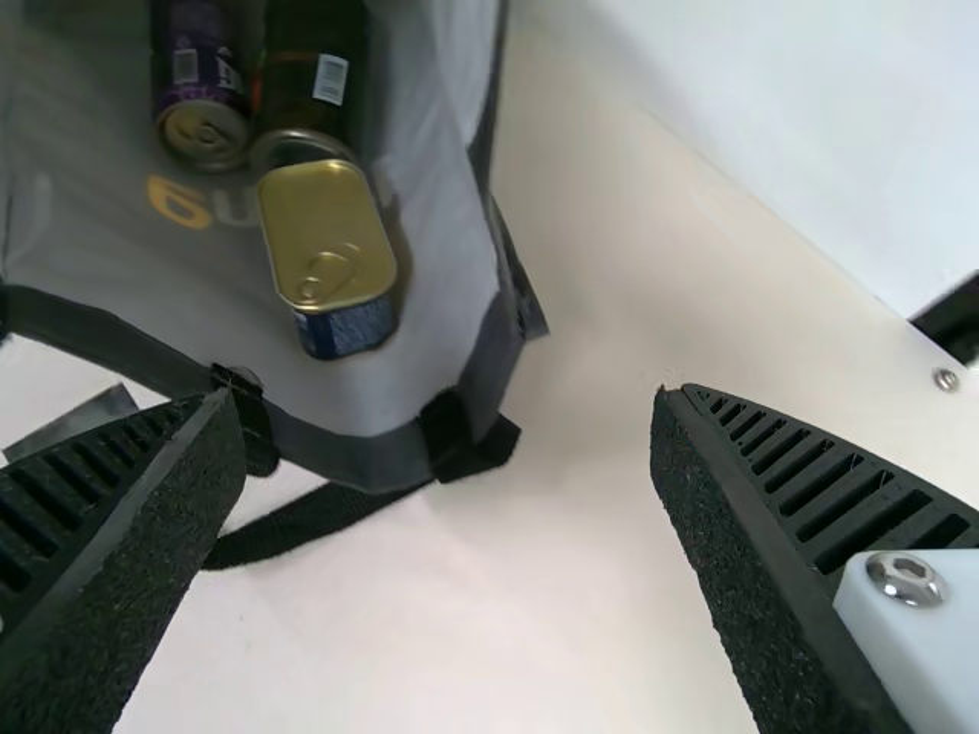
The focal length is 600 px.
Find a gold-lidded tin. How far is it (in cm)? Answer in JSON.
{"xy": [334, 266], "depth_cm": 29.0}
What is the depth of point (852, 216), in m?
0.353
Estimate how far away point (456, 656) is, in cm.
26.7
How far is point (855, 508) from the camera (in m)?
0.077
